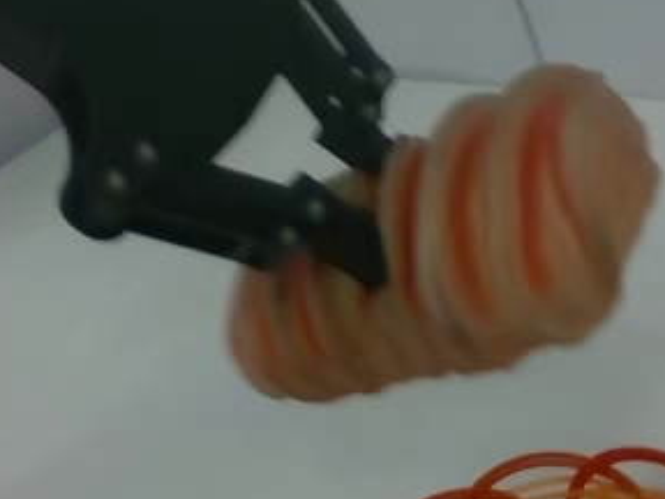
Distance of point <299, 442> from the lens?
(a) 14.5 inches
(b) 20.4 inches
(b) 20.4 inches
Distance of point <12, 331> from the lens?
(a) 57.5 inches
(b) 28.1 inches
(b) 28.1 inches
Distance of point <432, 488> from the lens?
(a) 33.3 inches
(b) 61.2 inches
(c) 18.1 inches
(c) 18.1 inches
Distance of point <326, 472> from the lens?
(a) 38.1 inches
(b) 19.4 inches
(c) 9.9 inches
(b) 19.4 inches
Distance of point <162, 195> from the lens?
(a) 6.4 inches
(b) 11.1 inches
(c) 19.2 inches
(b) 11.1 inches
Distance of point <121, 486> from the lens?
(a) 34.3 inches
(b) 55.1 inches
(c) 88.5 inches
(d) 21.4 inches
(d) 21.4 inches
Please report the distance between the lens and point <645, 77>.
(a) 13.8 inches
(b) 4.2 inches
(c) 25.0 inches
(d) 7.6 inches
(c) 25.0 inches
